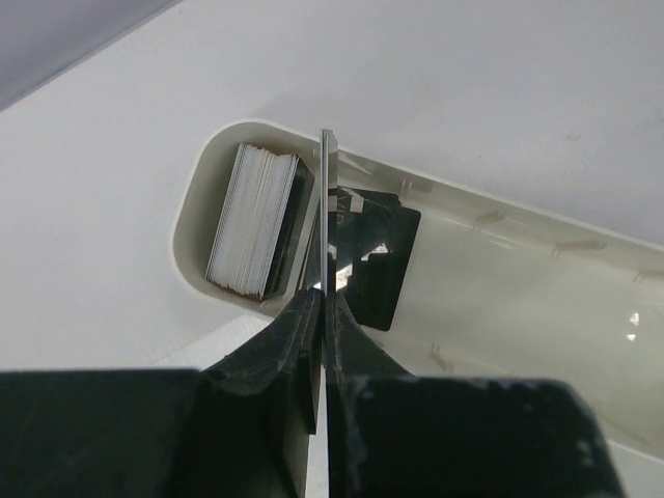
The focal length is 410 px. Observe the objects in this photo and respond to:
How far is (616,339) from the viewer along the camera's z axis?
26.7cm

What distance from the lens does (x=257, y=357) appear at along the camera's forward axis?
0.084 m

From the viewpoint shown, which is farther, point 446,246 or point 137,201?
point 137,201

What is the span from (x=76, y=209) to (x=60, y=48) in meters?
0.131

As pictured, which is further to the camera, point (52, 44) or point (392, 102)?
point (52, 44)

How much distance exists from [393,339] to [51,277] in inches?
10.55

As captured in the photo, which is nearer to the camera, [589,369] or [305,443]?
[305,443]

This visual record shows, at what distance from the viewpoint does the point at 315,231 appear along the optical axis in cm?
28.6

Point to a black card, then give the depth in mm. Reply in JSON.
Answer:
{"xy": [374, 265], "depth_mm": 278}

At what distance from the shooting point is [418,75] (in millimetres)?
291

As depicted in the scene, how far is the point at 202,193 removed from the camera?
23.4 cm

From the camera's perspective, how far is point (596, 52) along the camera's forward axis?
279 mm

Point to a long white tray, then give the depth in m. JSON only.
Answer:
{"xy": [498, 270], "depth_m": 0.277}

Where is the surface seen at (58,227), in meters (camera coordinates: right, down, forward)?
(-0.218, -0.020, 0.316)

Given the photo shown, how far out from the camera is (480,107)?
11.23 inches

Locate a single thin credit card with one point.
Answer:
(324,208)

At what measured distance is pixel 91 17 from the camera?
0.317m

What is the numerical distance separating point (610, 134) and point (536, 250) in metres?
0.095

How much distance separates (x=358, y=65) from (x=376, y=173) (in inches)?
3.89

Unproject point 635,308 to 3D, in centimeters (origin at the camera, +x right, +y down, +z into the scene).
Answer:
(19.9, 3.7, 26.7)
